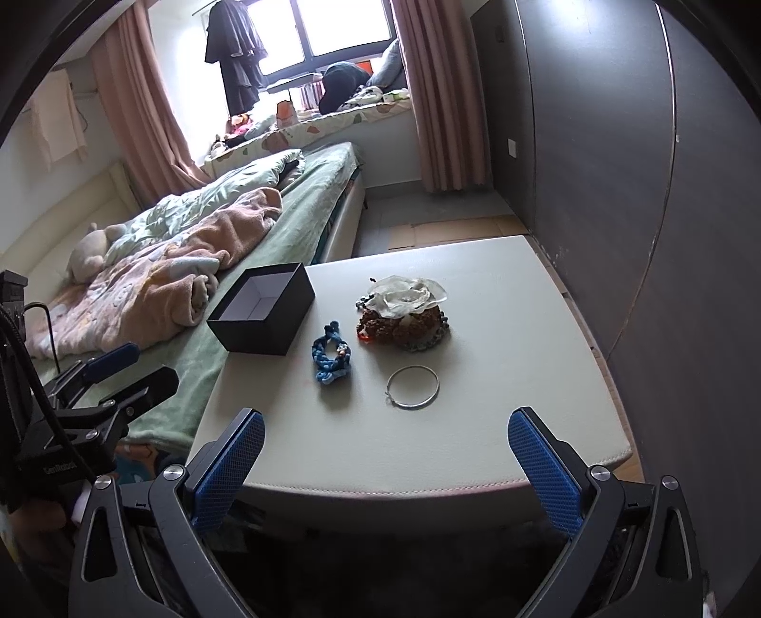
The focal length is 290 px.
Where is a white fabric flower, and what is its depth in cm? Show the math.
Pixel: (409, 293)
Edges: (363, 304), (442, 286)
Apparent span = sqrt((442 - 363)^2 + (304 - 286)^2) = 81 px
Physical span: about 9.3 cm
Depth = focal length * physical span / apparent span = 290 * 9.3 / 81 = 33.3 cm
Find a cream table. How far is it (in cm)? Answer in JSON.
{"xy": [500, 428], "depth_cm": 22.5}
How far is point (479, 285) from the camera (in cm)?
36.1
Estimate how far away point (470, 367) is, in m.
0.28
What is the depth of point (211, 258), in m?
0.50
